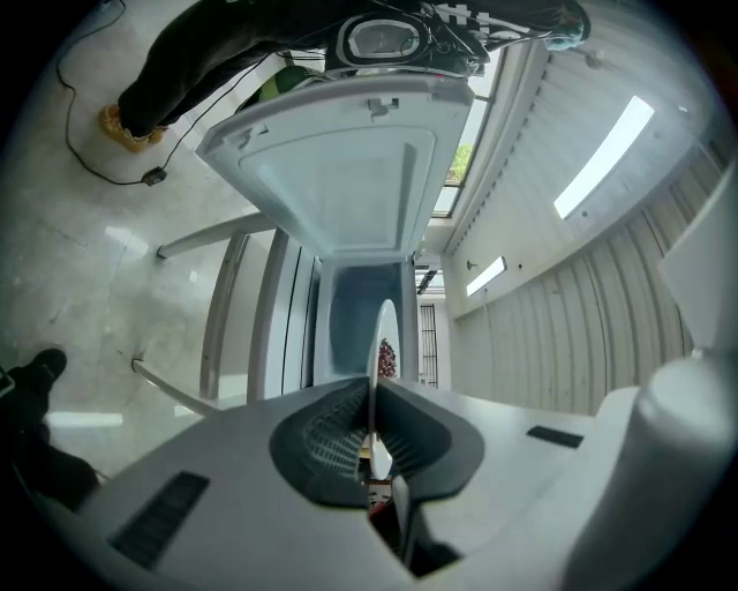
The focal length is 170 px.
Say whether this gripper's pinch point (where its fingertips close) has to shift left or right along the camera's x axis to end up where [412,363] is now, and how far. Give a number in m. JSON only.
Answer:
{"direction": "right", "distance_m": 0.071}

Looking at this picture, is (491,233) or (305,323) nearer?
(305,323)

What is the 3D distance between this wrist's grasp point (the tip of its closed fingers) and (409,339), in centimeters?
23.3

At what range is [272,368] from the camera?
23.7cm

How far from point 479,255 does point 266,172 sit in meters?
3.279

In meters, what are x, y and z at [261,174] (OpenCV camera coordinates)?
(-0.116, -0.124, 0.144)

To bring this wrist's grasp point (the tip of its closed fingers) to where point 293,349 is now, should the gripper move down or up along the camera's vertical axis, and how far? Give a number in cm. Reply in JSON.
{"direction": "down", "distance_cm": 5.2}

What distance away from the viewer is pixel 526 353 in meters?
1.516

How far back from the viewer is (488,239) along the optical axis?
7.810 feet

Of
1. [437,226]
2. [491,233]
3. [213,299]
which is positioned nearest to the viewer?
[213,299]

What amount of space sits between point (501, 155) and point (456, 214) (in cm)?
137.1

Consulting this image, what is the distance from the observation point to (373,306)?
37.3 cm

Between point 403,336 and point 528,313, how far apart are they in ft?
6.813

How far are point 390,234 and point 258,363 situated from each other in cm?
30.1

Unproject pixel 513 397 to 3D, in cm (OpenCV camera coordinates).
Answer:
(178.7, 132.7, 161.0)

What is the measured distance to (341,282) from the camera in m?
0.392

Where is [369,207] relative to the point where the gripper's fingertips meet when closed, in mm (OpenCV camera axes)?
(-10, -171, 116)

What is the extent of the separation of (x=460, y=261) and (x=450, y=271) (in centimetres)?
38.9

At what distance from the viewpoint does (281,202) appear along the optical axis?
0.197 m

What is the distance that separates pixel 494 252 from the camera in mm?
2259

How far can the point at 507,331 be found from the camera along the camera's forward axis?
6.135 ft

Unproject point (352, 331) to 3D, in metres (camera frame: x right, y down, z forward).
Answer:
(-0.040, 0.084, 0.360)

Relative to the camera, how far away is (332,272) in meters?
0.390

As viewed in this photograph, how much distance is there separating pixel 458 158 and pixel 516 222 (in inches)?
49.08

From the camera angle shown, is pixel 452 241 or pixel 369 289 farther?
pixel 452 241

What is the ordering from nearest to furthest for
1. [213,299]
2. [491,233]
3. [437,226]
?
1. [213,299]
2. [491,233]
3. [437,226]

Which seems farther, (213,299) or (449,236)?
(449,236)
